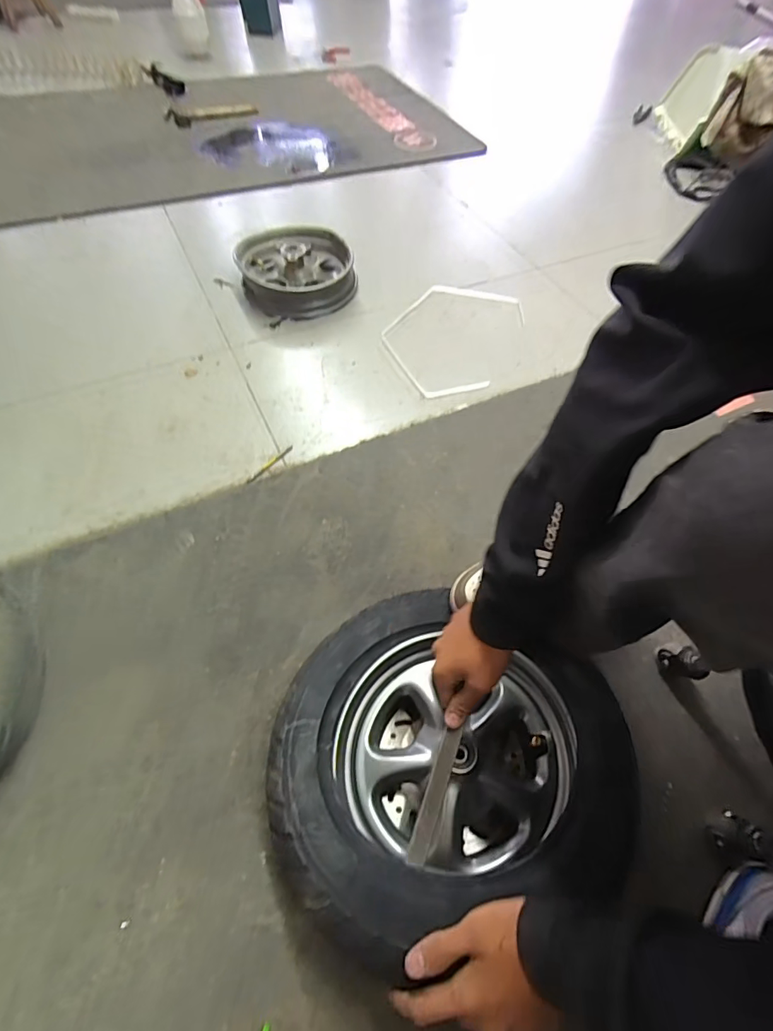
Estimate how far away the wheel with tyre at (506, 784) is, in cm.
51.4
